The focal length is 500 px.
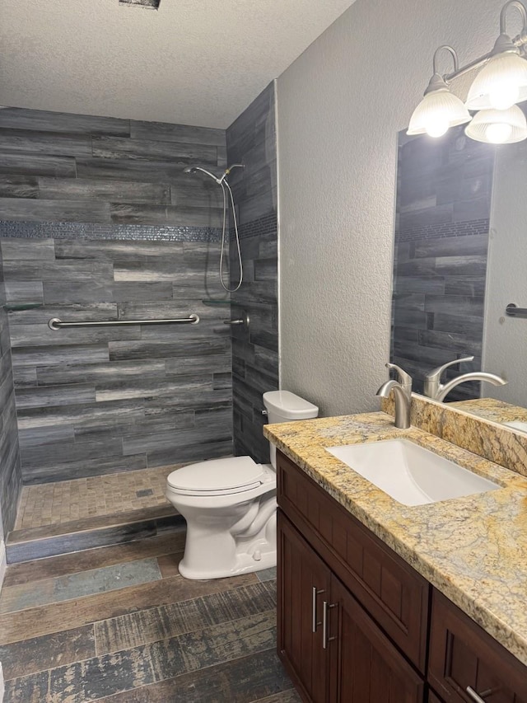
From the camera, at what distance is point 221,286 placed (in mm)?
3582

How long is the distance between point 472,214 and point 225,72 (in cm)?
166

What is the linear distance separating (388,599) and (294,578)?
1.90ft

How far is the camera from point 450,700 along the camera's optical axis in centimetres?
87

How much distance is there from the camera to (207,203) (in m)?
3.43

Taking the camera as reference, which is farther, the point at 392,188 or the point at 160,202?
the point at 160,202

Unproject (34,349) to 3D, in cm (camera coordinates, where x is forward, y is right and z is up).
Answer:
(320, -147, 1)

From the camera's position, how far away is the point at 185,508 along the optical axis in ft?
7.47

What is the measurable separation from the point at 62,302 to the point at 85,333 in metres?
0.24

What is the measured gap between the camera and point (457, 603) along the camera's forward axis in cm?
82

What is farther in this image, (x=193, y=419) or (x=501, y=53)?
(x=193, y=419)

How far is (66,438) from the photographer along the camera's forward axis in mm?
3332

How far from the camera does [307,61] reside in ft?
7.47

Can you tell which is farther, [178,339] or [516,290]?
[178,339]

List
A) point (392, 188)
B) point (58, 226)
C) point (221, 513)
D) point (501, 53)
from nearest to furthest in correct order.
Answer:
point (501, 53) < point (392, 188) < point (221, 513) < point (58, 226)

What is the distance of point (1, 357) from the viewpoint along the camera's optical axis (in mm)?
2750

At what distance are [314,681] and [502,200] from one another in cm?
147

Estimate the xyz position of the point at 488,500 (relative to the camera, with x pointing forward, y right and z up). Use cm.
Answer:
(113, 51, -34)

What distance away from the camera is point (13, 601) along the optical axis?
88.4 inches

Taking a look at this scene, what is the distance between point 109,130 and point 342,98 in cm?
176

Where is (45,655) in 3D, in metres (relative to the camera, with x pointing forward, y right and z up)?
(1.91, -0.84, -1.17)

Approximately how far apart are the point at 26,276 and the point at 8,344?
44cm

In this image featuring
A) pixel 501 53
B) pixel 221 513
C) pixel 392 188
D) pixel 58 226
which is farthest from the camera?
pixel 58 226
